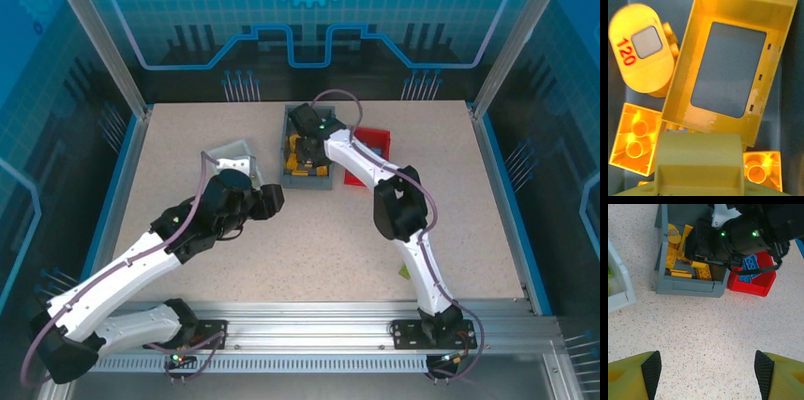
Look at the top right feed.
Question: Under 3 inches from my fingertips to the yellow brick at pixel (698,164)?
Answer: Yep

